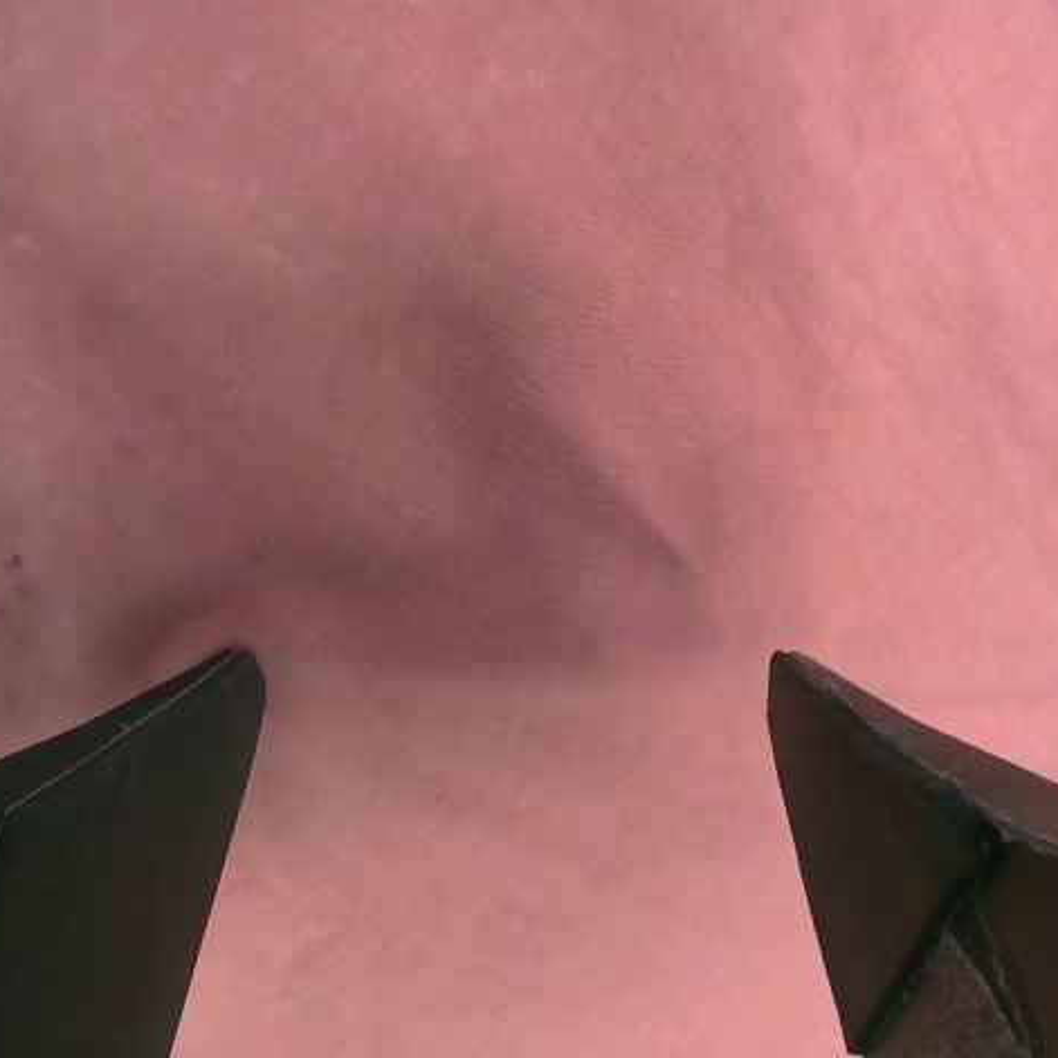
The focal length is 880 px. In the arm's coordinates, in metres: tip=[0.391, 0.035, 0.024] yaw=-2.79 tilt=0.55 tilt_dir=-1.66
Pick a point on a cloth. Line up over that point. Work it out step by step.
Cloth: pixel (522, 360)
Where the gripper would land: (492, 633)
Offset right in the picture ≈ 0.006 m
Offset up in the picture ≈ 0.050 m
Picture right, in the arm's axes = (cos(yaw), sin(yaw)) = (cos(-2.79), sin(-2.79)) = (-0.939, -0.344)
Picture up, in the arm's axes = (-sin(yaw), cos(yaw)) = (0.344, -0.939)
Move = offset right * picture right + offset up * picture up = 0.006 * (-0.939, -0.344) + 0.050 * (0.344, -0.939) = (0.012, -0.049) m
New position = tip + move = (0.391, 0.035) + (0.012, -0.049) = (0.403, -0.014) m
Length of the move = sqrt(0.012^2 + (-0.049)^2) = 0.050 m
Lined up before the move (within 0.02 m)? 0.050 >= 0.02, so no
